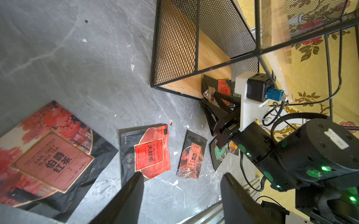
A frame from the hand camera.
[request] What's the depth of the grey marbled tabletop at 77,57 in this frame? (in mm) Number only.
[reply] 142
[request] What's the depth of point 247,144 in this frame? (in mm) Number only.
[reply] 219
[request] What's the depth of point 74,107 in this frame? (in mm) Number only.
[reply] 139
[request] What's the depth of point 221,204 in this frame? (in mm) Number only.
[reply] 370
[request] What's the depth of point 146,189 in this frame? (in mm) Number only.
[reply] 201
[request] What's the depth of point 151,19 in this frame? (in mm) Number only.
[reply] 214
